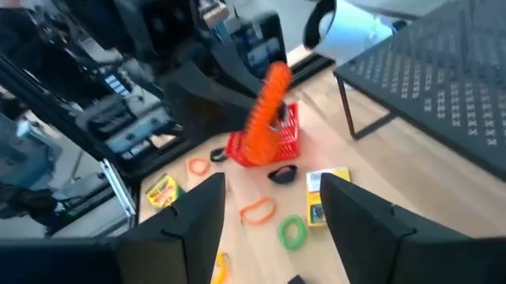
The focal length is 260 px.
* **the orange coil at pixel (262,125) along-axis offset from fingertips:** 1.6 inches
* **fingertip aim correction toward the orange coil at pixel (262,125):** 0.2 inches left, then 0.5 inches up
